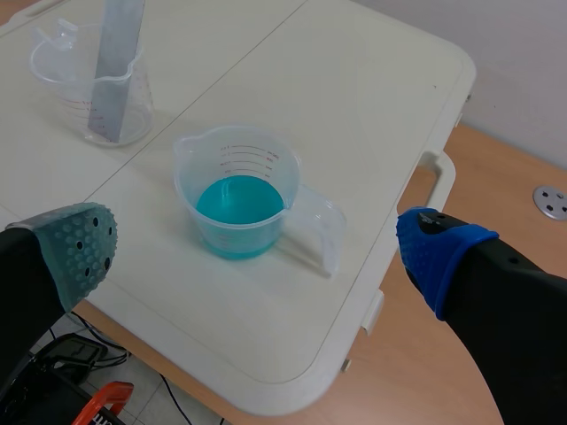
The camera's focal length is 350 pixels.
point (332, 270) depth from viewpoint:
31.8cm.
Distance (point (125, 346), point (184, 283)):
6.5cm.
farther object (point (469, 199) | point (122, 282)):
Point (469, 199).
